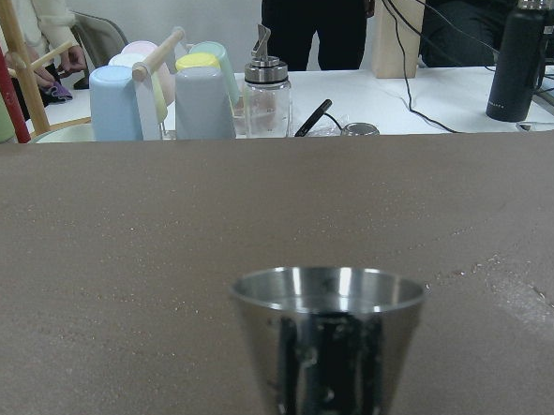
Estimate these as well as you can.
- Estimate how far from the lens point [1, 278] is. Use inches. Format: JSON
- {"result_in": 11.4}
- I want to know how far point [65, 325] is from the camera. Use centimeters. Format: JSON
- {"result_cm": 25.2}
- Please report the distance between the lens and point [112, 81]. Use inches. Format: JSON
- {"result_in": 19.3}
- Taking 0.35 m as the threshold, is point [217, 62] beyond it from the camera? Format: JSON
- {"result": true}
